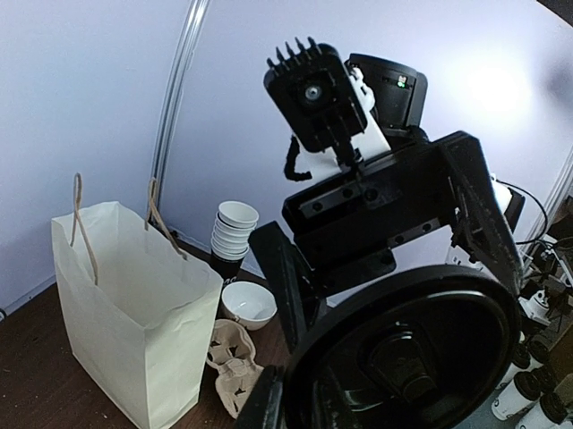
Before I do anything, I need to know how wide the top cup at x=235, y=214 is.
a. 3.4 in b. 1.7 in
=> a
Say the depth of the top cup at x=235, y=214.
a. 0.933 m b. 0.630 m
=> b
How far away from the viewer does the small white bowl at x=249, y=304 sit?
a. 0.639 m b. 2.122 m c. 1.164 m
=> a
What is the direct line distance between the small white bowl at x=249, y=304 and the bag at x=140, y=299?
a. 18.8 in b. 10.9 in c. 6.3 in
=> b
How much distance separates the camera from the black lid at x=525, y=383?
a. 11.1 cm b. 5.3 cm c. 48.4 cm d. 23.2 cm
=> c
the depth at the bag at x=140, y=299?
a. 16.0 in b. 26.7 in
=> a
